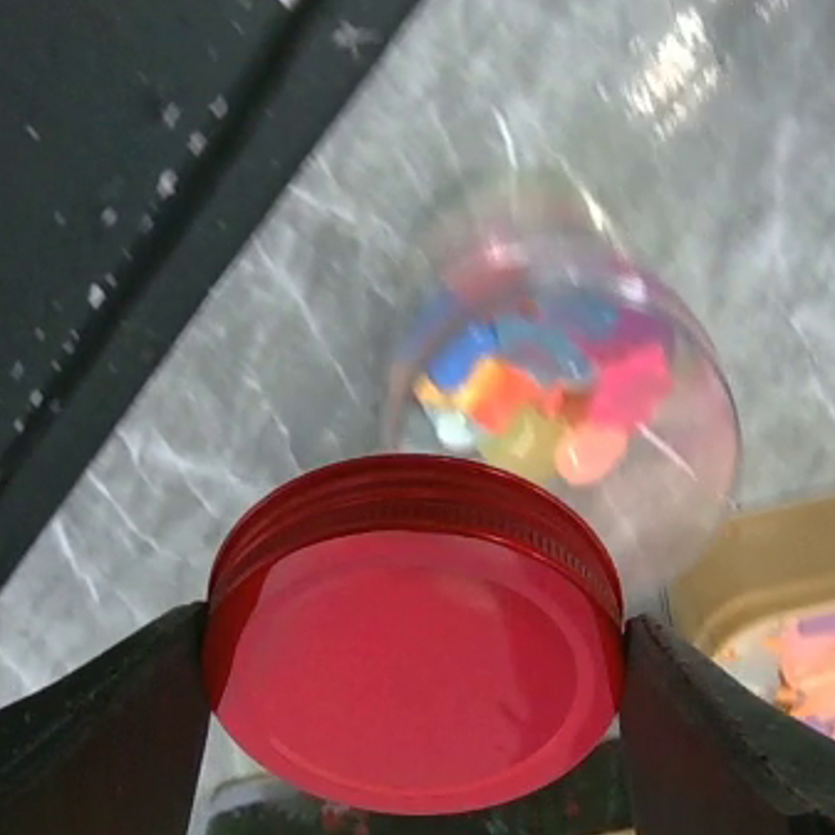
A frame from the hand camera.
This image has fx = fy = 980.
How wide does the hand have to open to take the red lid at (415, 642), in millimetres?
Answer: 58 millimetres
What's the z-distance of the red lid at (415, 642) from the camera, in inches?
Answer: 5.4 inches
